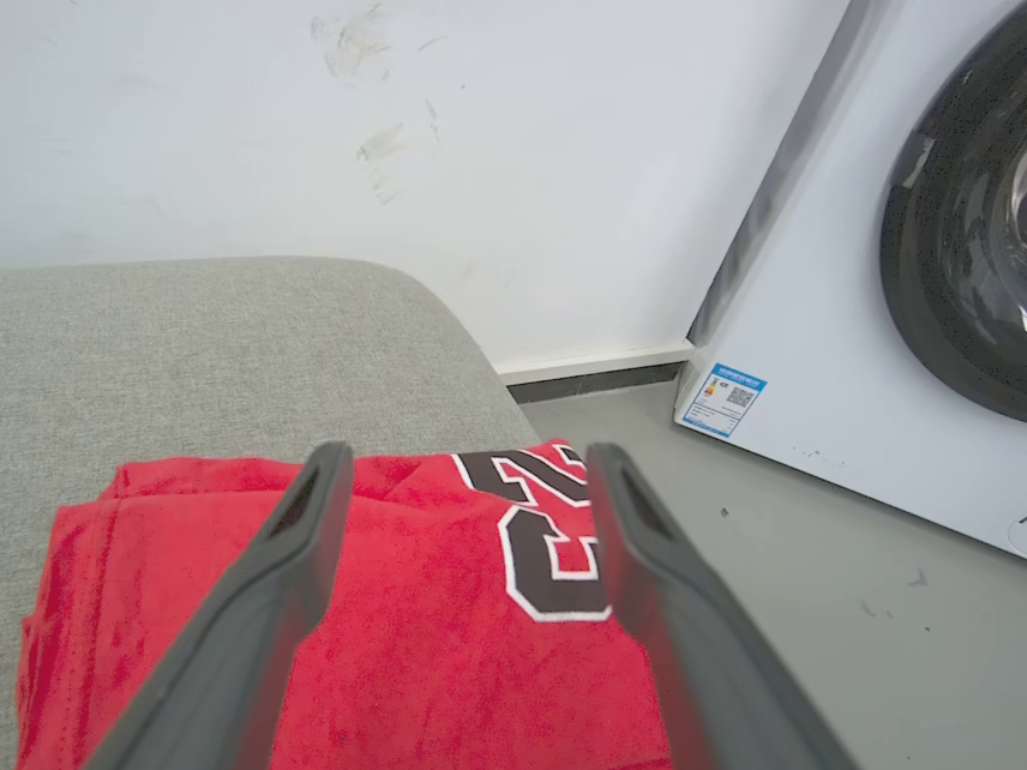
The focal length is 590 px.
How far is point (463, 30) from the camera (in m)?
0.52
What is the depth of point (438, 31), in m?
0.51
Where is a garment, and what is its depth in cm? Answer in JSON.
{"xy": [468, 739], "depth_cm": 16.7}
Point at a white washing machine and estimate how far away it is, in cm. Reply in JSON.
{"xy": [965, 352], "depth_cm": 63.3}
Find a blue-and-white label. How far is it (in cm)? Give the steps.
Pixel: (730, 391)
Endpoints: (706, 429), (741, 372)
Apparent span = sqrt((741 - 706)**2 + (429 - 372)**2) = 67 px
Physical span ~ 9.7 cm
Depth = focal length * physical span / apparent span = 590 * 9.7 / 67 = 85.4 cm
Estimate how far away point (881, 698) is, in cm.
65.5
